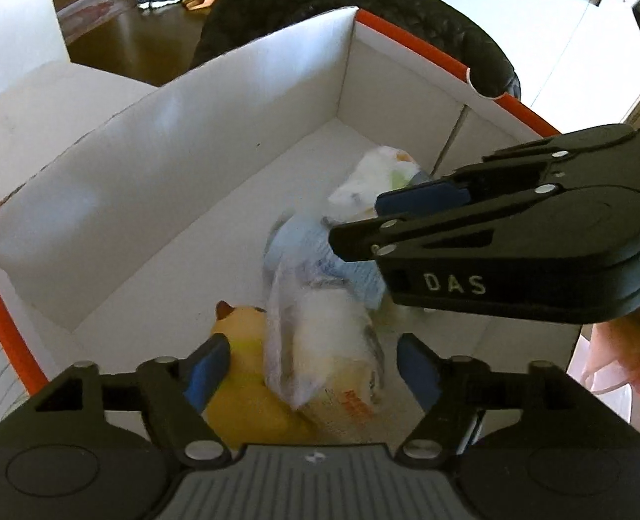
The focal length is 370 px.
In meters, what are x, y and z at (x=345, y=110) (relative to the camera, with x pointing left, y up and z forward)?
(-0.022, 0.128, 0.300)

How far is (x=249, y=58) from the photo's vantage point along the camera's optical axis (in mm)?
185

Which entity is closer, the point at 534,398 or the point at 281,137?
the point at 534,398

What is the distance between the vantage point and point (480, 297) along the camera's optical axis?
0.095 meters

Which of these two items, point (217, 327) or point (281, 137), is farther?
point (281, 137)

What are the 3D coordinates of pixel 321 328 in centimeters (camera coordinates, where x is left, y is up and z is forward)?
(-0.1, -2.6, 13.8)

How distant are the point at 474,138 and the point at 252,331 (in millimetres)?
192

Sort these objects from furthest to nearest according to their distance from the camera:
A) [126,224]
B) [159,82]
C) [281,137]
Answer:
1. [159,82]
2. [281,137]
3. [126,224]

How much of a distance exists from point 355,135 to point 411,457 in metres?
0.285

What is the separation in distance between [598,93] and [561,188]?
1.763 meters

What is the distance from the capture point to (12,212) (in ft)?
0.387

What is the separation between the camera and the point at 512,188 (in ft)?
0.498

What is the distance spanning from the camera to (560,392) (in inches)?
2.90

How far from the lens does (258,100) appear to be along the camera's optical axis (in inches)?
8.52

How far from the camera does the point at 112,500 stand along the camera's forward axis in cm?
4.2

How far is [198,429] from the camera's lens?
0.067 meters

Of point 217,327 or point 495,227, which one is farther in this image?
point 217,327

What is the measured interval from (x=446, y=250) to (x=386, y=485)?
0.069 meters

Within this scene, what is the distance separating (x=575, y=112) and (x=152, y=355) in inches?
74.51

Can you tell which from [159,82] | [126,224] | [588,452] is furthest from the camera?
[159,82]

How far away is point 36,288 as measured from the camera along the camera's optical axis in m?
0.152

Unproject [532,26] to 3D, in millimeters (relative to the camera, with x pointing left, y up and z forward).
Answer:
(-906, 983, 1151)

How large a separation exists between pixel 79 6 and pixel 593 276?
3.119 metres
